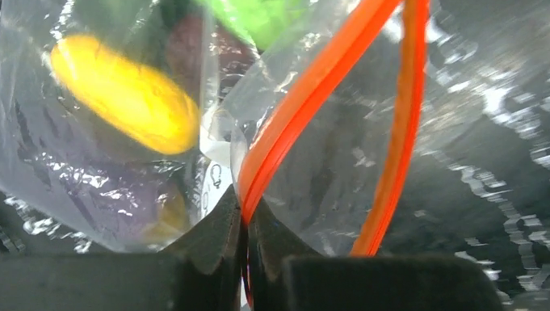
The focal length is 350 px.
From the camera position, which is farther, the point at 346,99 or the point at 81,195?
the point at 81,195

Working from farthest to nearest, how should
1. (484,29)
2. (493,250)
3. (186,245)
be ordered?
(493,250), (484,29), (186,245)

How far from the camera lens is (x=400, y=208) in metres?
0.233

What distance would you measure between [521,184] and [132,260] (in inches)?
9.59

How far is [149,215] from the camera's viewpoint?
10.58 inches

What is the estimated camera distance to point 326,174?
0.780 feet

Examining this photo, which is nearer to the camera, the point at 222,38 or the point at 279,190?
the point at 222,38

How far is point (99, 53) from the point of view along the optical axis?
0.234 metres

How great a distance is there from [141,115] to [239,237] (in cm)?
15.1

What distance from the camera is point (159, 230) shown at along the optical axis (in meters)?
0.270

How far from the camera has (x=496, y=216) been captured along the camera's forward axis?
0.732ft

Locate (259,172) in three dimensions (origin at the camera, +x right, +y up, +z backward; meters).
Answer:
(-0.005, -0.005, -0.109)

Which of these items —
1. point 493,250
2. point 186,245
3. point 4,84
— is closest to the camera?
point 186,245

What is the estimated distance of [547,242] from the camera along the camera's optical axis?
221 mm

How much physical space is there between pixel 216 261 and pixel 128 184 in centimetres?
22.3

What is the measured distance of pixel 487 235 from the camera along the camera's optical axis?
22.7 cm

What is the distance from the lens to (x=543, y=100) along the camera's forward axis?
20.4 centimetres

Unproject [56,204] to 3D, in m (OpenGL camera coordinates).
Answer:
(-0.187, -0.042, -0.285)

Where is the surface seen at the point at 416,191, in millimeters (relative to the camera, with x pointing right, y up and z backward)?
(90, -23, -229)

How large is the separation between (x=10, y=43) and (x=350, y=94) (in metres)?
0.268

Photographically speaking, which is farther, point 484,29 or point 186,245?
point 484,29

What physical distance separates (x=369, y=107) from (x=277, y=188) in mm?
82

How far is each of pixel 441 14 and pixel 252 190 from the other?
6.56 inches
